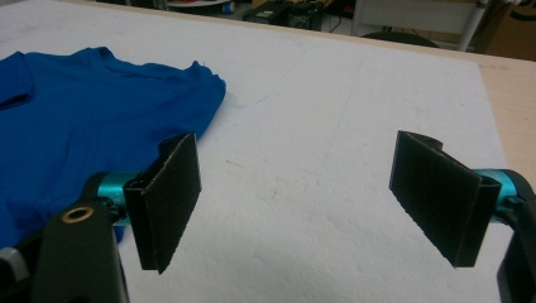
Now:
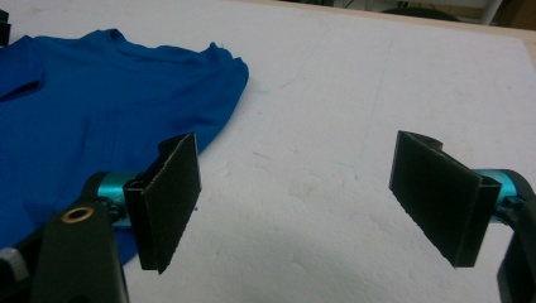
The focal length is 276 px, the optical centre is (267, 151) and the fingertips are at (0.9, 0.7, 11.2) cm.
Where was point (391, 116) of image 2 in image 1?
[354, 129]
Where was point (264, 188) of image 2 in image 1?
[233, 192]
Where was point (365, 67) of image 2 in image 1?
[336, 85]
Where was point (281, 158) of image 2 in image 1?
[251, 165]
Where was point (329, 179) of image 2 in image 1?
[293, 185]
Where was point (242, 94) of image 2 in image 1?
[219, 108]
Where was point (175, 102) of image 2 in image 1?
[156, 115]
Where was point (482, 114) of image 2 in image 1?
[436, 128]
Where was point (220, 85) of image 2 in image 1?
[199, 99]
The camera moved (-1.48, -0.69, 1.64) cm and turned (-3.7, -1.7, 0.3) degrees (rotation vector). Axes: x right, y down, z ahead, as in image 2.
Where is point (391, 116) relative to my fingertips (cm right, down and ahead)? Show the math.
Same point in image 1: (354, 129)
Lens distortion: small
With the camera's turn undone = (354, 129) rotated by (3.7, 1.7, -0.3) degrees = (364, 110)
Disparity in x = 364 - 391 = -27 px
Pixels from centre = 364 - 267 = 97 px
Depth = (focal length · move right - pixels from centre · move ahead) / disparity = (276 · (-1.48) - 97 · 1.64) / (-27) = (-408.48 - 159.08) / (-27) = -567.56 / (-27) = 21.0 cm
Right of the camera = (x - centre x) · depth / focal length = (391 - 267) · 21.0 / 276 = 9.4 cm
Down from the camera = (y - centre y) · depth / focal length = (116 - 151) · 21.0 / 276 = -2.7 cm
Offset = (right, down, depth) - fingertips = (9.4, -2.7, 21.0) - (0.9, 0.7, 11.2) = (8.5, -3.4, 9.8) cm
Would closing now pinch that exact spot? no
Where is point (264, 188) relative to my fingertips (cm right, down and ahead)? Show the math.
Same point in image 1: (233, 192)
Lens distortion: small
With the camera's turn undone = (233, 192) rotated by (3.7, 1.7, -0.3) degrees = (242, 174)
Disparity in x = 242 - 264 = -22 px
Pixels from centre = 242 - 267 = -25 px
Depth = (focal length · move right - pixels from centre · move ahead) / disparity = (276 · (-1.48) - (-25) · 1.64) / (-22) = (-408.48 - (-41)) / (-22) = -367.48 / (-22) = 16.7 cm
Right of the camera = (x - centre x) · depth / focal length = (264 - 267) · 16.7 / 276 = -0.2 cm
Down from the camera = (y - centre y) · depth / focal length = (188 - 151) · 16.7 / 276 = 2.2 cm
Offset = (right, down, depth) - fingertips = (-0.2, 2.2, 16.7) - (0.9, 0.7, 11.2) = (-1.1, 1.5, 5.5) cm
Would closing now pinch that exact spot? no
